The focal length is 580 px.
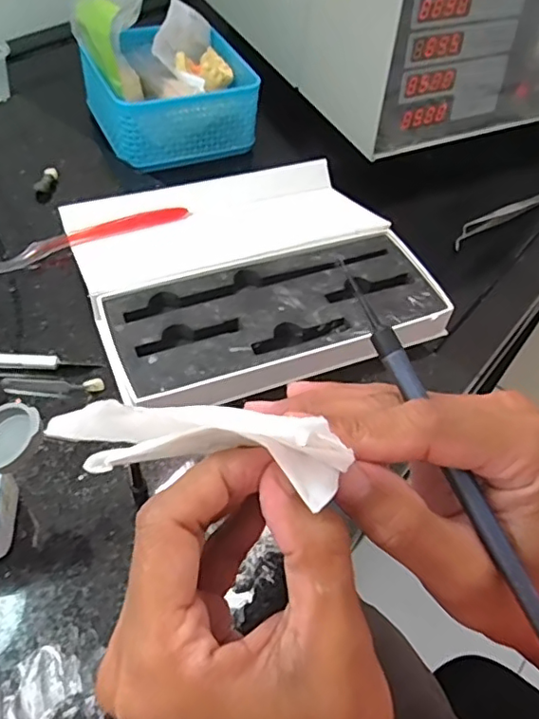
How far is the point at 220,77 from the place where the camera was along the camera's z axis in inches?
20.34

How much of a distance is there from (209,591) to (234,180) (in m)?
0.335

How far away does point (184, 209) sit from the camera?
17.17 inches

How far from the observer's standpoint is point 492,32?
1.586 feet

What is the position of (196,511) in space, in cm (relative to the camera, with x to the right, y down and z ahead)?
(-2.1, 4.4, 16.5)

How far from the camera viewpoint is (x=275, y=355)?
33.7 cm

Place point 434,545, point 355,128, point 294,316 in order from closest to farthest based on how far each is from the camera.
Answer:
point 434,545 < point 294,316 < point 355,128

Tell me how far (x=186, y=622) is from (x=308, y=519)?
0.142ft

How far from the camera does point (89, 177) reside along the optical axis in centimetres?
45.9

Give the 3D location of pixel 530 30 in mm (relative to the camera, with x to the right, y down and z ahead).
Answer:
(229, -288, 504)

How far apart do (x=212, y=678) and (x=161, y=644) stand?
0.015 metres

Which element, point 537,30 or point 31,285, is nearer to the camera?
point 31,285

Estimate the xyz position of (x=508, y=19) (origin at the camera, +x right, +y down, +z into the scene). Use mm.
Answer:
(200, -285, 483)

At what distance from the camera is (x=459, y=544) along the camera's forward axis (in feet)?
0.596

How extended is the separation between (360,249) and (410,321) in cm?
6.9

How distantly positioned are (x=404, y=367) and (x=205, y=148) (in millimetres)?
381

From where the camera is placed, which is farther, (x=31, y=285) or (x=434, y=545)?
(x=31, y=285)

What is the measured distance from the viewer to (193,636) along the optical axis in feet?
0.496

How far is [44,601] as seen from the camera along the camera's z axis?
10.42 inches

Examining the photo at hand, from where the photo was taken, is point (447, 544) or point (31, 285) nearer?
point (447, 544)

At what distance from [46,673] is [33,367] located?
165 mm

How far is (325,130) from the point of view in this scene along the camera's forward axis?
1.821 feet

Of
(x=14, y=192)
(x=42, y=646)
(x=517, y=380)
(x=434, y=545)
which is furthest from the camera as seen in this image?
(x=517, y=380)
